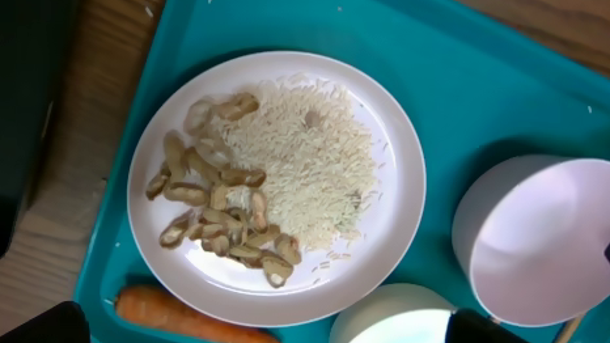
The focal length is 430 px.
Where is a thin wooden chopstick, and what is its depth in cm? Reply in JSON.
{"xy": [562, 339], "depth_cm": 35.3}
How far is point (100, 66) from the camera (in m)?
0.25
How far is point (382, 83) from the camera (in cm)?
26.6
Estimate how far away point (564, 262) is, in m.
0.30
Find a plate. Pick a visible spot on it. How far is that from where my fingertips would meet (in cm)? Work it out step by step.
Where the fingertips would meet: at (263, 325), depth ≈ 9.5 cm
Plate: at (224, 289), depth ≈ 29.6 cm
Ahead = object depth - fingertip depth = 29.6 - 9.5 = 20.1 cm
Right of the fingertips ≈ -2.9 cm
Down from the fingertips ≈ 4.6 cm
Straight-line distance = √(ahead² + right² + down²) = √(20.1² + (-2.9)² + 4.6²) = 20.8 cm
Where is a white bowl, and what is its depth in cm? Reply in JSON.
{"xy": [547, 207], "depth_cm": 30.2}
